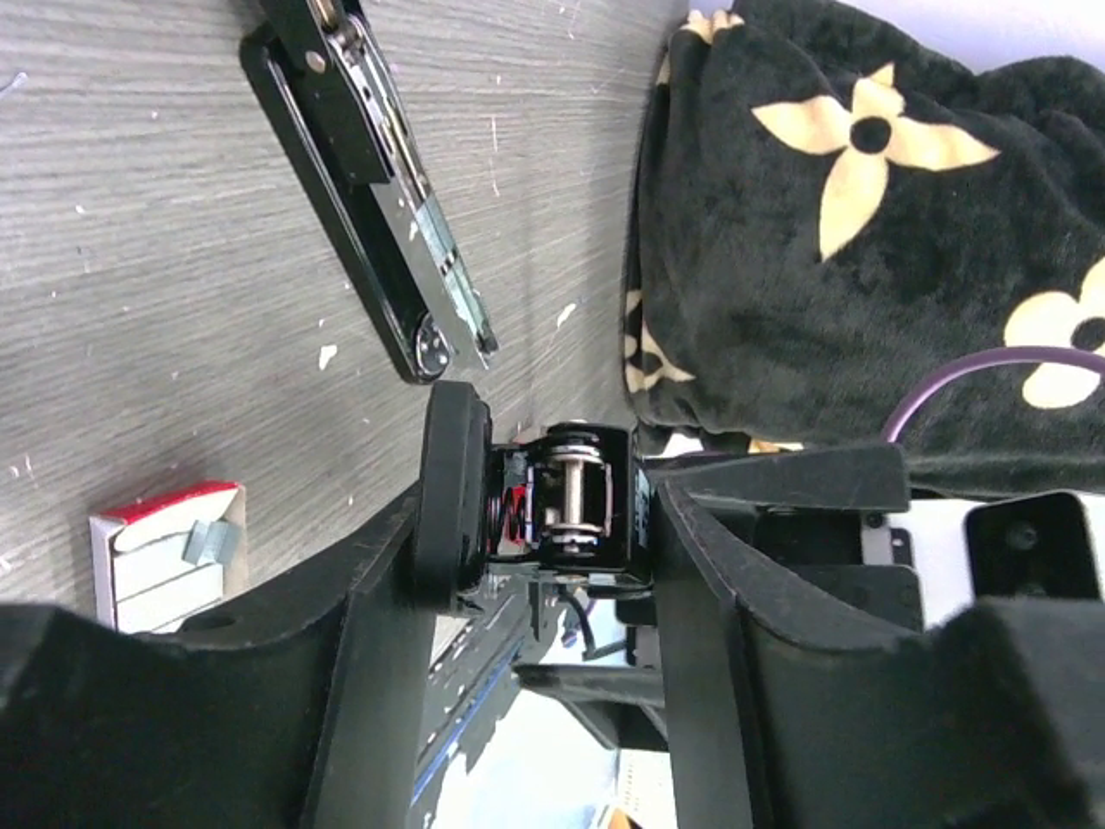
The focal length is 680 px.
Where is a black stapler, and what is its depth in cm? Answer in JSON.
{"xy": [316, 68], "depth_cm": 19.1}
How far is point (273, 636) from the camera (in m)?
0.064
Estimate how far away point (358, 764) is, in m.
0.077
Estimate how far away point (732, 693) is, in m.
0.070
